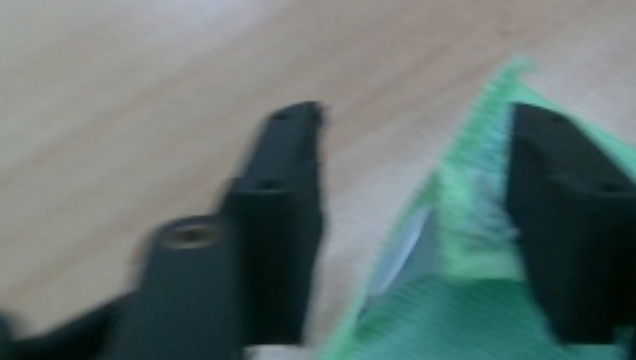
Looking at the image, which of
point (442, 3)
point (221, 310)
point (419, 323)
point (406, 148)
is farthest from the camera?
point (442, 3)

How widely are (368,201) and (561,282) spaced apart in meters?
0.073

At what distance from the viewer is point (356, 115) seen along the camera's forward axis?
0.160 m

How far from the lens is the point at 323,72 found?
0.554ft

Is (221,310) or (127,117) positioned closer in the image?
(221,310)

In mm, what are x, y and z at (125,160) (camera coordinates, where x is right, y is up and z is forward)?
(-54, 6, 162)

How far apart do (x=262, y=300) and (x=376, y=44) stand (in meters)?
0.109

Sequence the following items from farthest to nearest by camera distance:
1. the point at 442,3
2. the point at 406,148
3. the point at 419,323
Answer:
the point at 442,3 > the point at 406,148 > the point at 419,323

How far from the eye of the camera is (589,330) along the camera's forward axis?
7.8 centimetres

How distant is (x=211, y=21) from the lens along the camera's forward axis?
0.182 meters

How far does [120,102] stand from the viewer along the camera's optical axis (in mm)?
171

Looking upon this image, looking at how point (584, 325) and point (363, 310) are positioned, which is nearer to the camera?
point (584, 325)

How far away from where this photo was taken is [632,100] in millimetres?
153

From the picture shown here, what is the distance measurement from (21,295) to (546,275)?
12.7cm

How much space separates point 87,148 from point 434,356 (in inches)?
4.40

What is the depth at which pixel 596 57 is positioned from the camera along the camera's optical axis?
161mm

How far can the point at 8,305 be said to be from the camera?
0.480 ft

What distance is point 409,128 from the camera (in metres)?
0.157

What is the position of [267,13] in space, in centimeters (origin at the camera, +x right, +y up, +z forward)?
(-1.6, 5.5, 18.1)

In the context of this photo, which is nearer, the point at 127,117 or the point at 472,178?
the point at 472,178

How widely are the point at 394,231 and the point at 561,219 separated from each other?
67 millimetres

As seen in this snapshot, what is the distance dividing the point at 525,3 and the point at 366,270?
0.104 metres

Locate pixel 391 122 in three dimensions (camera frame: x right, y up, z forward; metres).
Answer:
(0.022, 0.017, 0.158)
